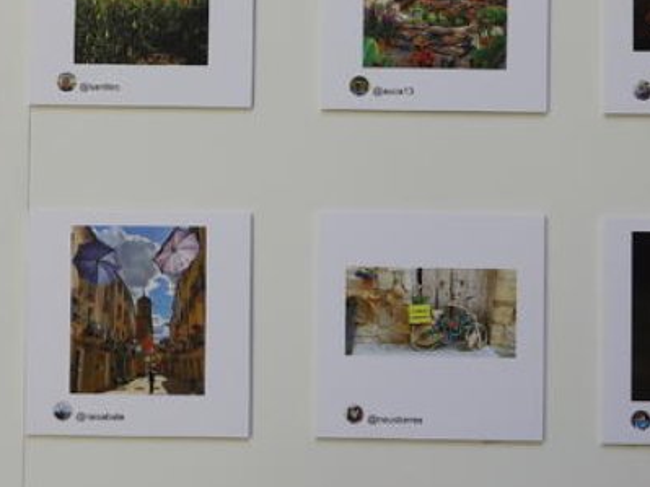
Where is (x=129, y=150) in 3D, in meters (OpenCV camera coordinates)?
(-0.31, -0.15, 3.24)

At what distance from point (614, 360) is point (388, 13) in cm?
65

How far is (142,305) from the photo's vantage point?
10.6 ft

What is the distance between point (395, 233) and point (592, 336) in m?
0.35

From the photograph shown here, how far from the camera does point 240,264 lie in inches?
127

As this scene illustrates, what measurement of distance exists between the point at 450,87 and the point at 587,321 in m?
0.43

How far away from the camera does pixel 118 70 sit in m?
3.22

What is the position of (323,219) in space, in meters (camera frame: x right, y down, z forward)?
(0.00, -0.04, 3.23)

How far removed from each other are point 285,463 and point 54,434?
1.22 ft

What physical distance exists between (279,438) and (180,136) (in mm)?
509

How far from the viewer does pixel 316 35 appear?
3.24m

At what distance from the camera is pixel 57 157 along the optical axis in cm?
323

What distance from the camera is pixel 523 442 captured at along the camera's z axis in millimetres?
3234

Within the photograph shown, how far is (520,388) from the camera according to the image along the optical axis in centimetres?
323

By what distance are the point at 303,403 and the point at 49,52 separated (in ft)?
2.27

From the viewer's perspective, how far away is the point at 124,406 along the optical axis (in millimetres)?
3211

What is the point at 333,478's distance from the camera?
10.6 ft

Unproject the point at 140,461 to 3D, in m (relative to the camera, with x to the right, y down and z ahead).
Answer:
(-0.29, 0.35, 3.22)
